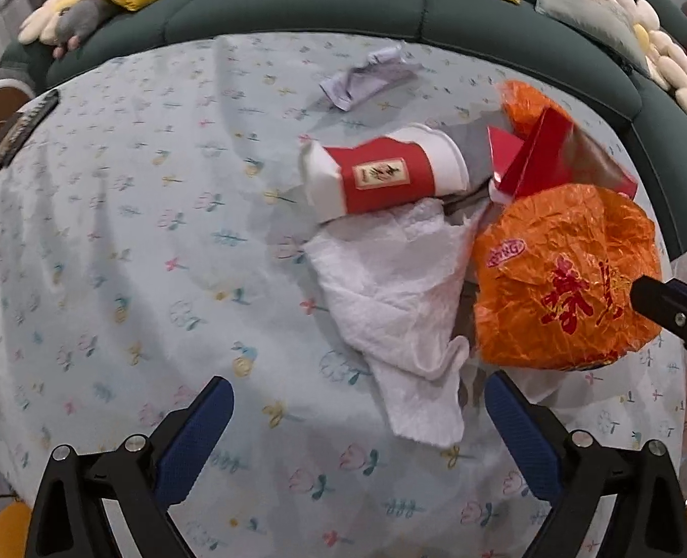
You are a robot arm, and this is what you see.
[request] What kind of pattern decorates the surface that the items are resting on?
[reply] It is a pale covering printed with small flowers and sprigs.
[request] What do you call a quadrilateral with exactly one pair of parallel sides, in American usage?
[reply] It is called a trapezoid.
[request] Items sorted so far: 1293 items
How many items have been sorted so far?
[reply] 1293 items
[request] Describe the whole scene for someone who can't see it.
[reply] A cluttered table holds a tipped cup, a crumpled orange wrapper, a white cloth and other bits of packaging. Two gripper fingers reach in from the bottom of the view. Behind the table is a dark green sofa with plush toys and cushions on it.
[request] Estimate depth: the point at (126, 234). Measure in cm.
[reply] 19.0 centimeters
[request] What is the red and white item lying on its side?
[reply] A paper cup
